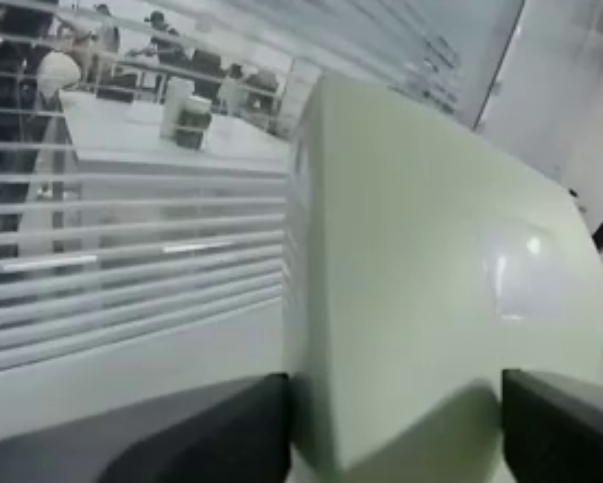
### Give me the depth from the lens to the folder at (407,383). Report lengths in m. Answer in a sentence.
From where the picture was taken, the folder at (407,383) is about 0.080 m away.

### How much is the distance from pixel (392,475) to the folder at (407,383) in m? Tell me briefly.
Straight-line distance, pixel (392,475) to the folder at (407,383): 0.023 m.

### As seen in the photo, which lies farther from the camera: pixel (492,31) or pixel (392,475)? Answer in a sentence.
Out of pixel (492,31) and pixel (392,475), the one further from the camera is pixel (492,31).

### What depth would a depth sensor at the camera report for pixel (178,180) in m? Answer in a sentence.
From the lens, pixel (178,180) is about 0.294 m away.

